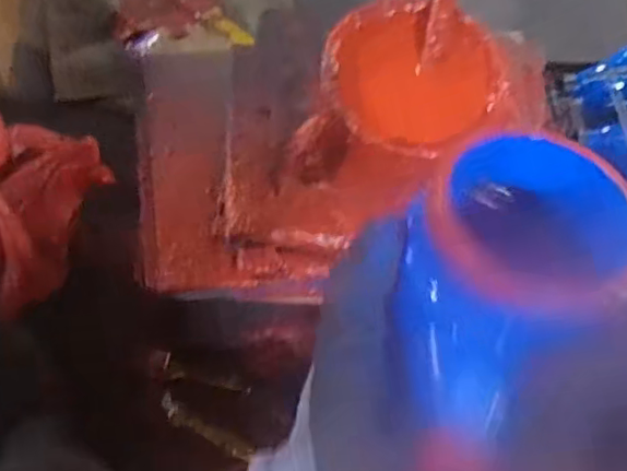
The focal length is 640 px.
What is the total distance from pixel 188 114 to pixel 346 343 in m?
0.41

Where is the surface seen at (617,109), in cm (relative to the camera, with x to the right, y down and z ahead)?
(31.5, -12.8, 74.4)

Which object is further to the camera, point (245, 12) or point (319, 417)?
point (245, 12)

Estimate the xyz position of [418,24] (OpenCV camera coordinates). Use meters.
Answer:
(0.076, -0.157, 0.522)

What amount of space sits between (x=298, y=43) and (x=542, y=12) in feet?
2.86

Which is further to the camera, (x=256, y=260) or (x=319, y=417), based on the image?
(x=256, y=260)

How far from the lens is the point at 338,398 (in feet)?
0.83

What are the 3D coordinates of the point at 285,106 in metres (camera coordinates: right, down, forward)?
(-0.027, -0.110, 0.573)

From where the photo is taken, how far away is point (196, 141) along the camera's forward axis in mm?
586

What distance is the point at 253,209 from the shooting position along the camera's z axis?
0.52 m

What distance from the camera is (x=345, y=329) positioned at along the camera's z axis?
0.26m

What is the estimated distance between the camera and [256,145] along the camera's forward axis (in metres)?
0.55

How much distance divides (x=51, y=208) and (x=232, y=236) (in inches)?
8.65

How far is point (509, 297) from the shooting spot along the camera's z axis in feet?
0.78

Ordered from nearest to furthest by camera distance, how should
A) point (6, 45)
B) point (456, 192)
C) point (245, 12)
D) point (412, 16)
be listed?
point (456, 192), point (412, 16), point (6, 45), point (245, 12)

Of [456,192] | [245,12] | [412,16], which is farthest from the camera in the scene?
[245,12]

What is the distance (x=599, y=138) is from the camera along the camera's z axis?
74.0 centimetres

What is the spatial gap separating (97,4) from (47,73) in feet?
0.44

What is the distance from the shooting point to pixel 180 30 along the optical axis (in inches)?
37.84

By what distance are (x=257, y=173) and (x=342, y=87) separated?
0.329 ft

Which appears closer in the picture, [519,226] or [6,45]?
[519,226]

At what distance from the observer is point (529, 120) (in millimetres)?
617

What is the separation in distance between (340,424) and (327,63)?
307 millimetres
